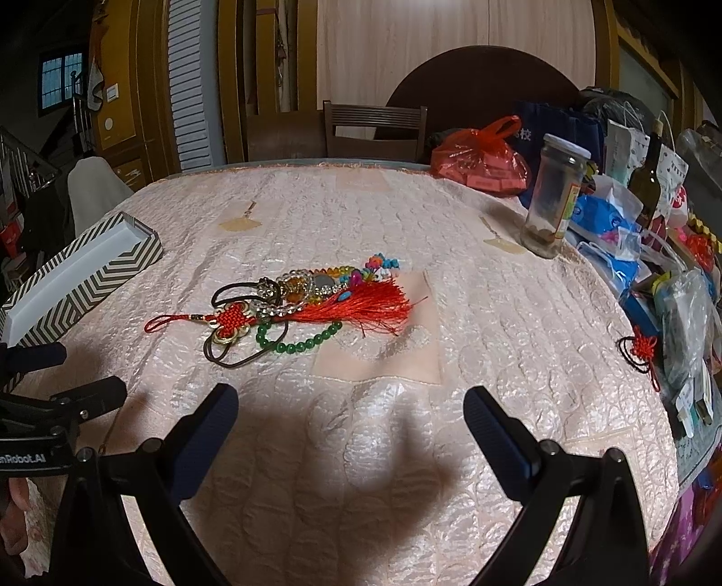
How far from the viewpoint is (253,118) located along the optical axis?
3.031 ft

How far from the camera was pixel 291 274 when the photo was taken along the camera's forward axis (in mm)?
253

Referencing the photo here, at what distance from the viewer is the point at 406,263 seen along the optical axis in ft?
0.978

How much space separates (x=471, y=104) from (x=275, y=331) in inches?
47.30

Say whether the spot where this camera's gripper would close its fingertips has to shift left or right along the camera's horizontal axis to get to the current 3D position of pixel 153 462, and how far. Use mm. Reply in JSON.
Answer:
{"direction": "left", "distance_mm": 56}

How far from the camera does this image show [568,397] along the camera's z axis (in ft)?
0.550

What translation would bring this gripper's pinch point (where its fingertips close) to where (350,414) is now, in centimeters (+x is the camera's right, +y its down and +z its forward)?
(0.0, 3.2, 4.0)

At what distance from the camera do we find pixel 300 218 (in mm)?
377

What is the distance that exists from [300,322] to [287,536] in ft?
0.539

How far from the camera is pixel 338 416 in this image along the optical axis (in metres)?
0.168

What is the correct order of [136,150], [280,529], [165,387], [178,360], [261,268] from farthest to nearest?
[136,150], [261,268], [178,360], [165,387], [280,529]

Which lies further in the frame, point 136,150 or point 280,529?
point 136,150

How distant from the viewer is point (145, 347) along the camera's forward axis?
0.201 m

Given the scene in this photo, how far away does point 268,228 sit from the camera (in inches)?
13.99

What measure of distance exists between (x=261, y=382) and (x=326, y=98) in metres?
1.230

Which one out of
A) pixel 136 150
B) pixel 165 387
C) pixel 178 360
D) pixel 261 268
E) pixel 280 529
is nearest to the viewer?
pixel 280 529

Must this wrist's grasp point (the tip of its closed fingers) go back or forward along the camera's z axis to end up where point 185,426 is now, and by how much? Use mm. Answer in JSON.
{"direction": "back", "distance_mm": 56}

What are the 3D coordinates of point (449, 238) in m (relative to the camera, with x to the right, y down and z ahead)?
(0.135, -0.094, 0.345)

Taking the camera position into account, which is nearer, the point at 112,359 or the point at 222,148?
the point at 112,359

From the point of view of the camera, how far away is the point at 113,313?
230 millimetres

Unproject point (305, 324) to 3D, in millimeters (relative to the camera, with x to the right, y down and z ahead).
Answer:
(-36, 13, 228)

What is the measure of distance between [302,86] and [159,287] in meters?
1.051

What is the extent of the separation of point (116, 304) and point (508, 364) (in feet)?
1.350

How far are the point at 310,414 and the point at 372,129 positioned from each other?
4.192 feet

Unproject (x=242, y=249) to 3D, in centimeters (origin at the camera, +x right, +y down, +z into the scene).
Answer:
(-13.0, -7.2, 31.6)

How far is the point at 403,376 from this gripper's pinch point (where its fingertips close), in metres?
0.070

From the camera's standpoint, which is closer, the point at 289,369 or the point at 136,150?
the point at 289,369
